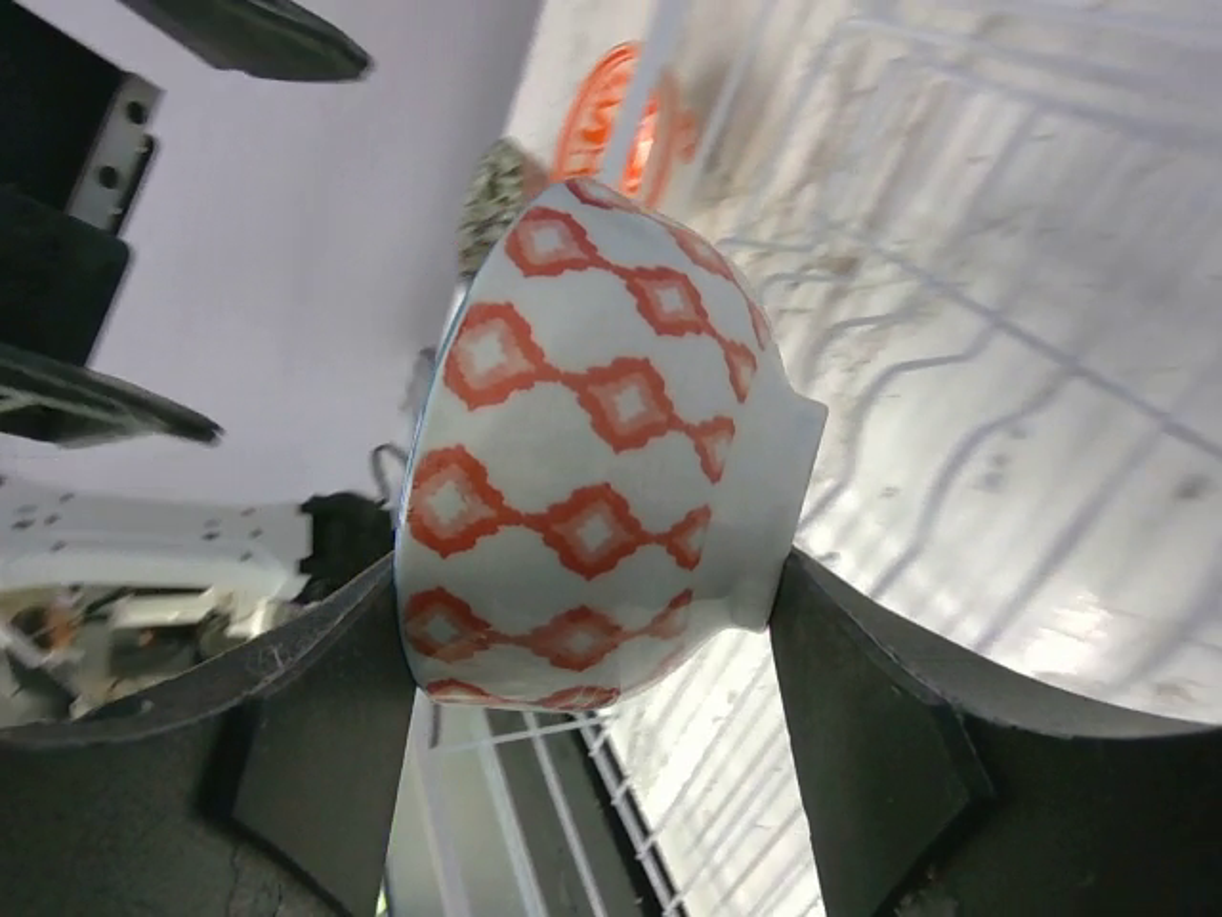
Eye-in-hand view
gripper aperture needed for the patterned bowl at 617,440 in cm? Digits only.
6.9
